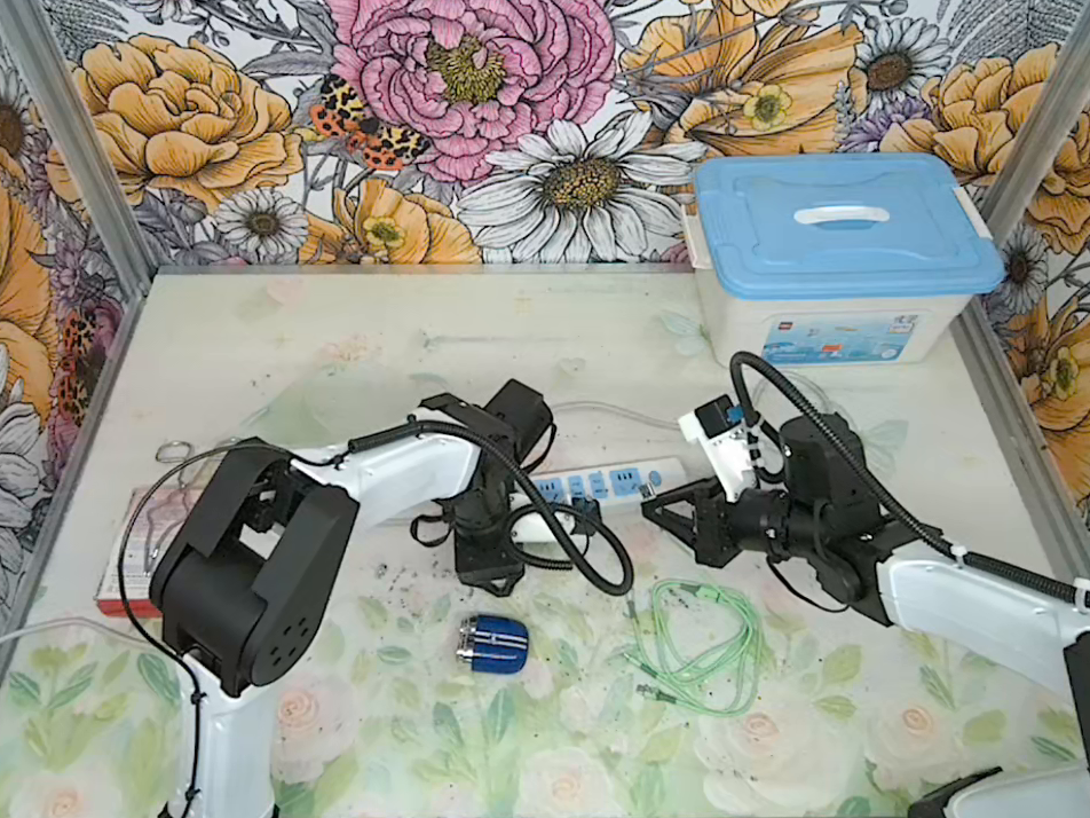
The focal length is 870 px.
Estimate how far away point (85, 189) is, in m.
1.12
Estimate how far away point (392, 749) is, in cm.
83.3
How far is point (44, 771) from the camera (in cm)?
81.9
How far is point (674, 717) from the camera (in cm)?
85.1
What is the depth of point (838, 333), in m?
1.06
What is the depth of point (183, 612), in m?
0.53
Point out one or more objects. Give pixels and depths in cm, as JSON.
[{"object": "blue lidded storage box", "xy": [798, 259], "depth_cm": 101.6}]
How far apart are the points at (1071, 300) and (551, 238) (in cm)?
66.3
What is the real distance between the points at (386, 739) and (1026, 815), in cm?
53.8
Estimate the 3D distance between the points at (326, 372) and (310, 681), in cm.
39.6
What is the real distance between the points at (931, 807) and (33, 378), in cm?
100.1
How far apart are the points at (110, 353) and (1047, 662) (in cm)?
113.0
